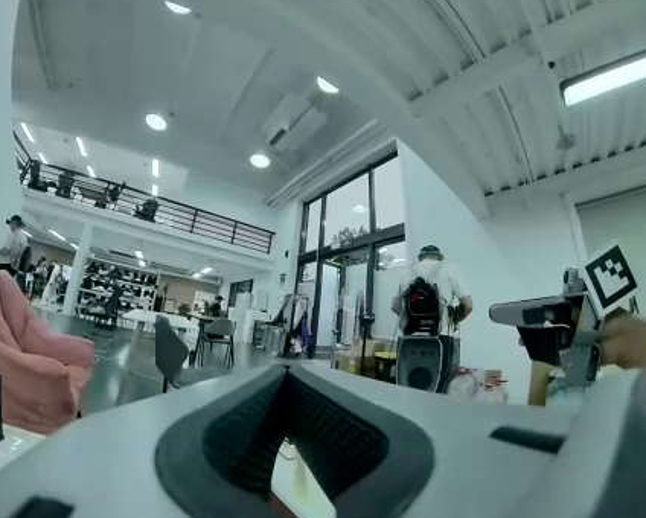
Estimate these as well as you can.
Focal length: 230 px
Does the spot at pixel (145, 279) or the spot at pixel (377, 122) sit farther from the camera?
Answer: the spot at pixel (145, 279)
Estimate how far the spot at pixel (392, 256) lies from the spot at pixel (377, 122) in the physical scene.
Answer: 8.6 feet
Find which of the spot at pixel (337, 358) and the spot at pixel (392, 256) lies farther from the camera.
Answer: the spot at pixel (392, 256)
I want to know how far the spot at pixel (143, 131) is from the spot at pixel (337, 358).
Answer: 24.1 feet
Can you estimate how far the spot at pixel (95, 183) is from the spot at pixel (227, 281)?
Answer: 16.3 feet
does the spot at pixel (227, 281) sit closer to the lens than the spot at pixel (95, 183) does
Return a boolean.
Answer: false
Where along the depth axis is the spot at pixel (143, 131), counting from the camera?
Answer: 15.3 feet
